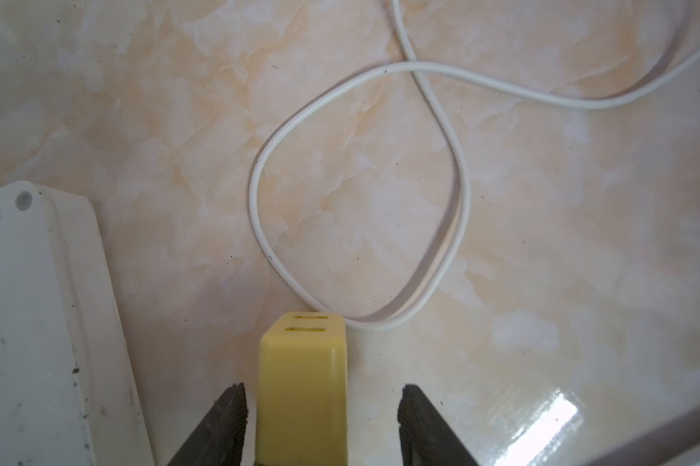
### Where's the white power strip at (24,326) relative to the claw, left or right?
Left.

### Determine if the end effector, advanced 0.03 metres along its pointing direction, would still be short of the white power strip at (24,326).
No.

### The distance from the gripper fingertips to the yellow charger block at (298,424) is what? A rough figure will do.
2 centimetres.

